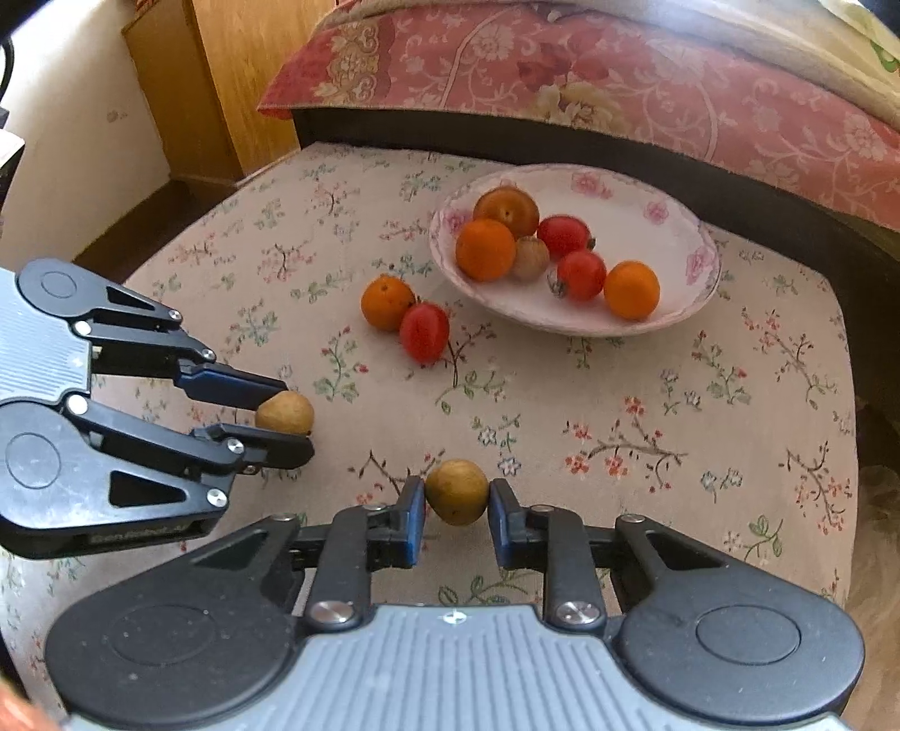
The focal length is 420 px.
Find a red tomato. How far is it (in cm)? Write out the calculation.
Pixel: (426, 326)
Edges: (411, 356), (438, 306)
Size in the image = √((438 − 411)² + (356 − 306)²) = 57 px
Actual size ≈ 2.9 cm
Distance from the camera = focal length × actual size ÷ size in the image = 420 × 2.9 ÷ 57 = 21.4 cm
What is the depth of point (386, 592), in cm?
15.6
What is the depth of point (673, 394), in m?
0.20
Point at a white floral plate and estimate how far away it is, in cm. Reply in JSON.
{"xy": [633, 219], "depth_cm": 26.7}
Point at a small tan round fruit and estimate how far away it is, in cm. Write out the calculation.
Pixel: (457, 491)
Edges: (438, 467), (479, 517)
Size in the image = √((479 − 438)² + (517 − 467)²) = 65 px
Actual size ≈ 2.2 cm
Distance from the camera = focal length × actual size ÷ size in the image = 420 × 2.2 ÷ 65 = 14.2 cm
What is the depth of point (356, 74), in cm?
35.6
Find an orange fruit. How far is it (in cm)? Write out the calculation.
Pixel: (485, 244)
Edges: (455, 250), (516, 250)
Size in the image = 516 − 455 = 61 px
Actual size ≈ 3.4 cm
Distance from the camera = focal length × actual size ÷ size in the image = 420 × 3.4 ÷ 61 = 23.4 cm
